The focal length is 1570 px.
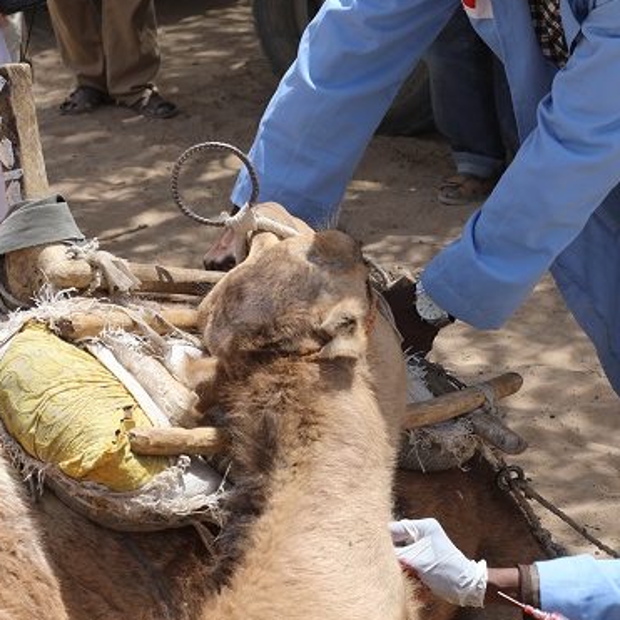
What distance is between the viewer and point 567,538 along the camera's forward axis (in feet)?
15.8

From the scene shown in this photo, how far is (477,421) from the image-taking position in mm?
3644

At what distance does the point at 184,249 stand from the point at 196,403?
12.4 ft

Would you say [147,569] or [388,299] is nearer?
[147,569]

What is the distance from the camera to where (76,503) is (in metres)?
3.07

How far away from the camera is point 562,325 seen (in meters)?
6.12

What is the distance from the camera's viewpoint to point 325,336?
3.11 m

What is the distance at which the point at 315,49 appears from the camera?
4.31 meters

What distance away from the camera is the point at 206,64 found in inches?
363

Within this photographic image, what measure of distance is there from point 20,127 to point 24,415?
99 cm

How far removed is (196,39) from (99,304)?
6.54m

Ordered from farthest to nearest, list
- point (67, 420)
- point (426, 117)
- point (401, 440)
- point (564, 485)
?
point (426, 117), point (564, 485), point (401, 440), point (67, 420)

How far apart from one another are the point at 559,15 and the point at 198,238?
339 cm

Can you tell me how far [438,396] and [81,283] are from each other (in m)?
0.87

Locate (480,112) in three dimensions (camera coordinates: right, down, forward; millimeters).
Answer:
(768, -888, 7102)

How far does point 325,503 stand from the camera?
9.79 feet

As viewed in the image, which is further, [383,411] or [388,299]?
[388,299]

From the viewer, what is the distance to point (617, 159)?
3659 millimetres

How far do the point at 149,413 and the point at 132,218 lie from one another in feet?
14.1

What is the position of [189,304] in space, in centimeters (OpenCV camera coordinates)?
(-27, -1, 356)

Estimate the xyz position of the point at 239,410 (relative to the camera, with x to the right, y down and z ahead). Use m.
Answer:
(-0.14, 0.20, 3.06)

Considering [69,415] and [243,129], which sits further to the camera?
[243,129]

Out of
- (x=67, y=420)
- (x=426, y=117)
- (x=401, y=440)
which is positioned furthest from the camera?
(x=426, y=117)
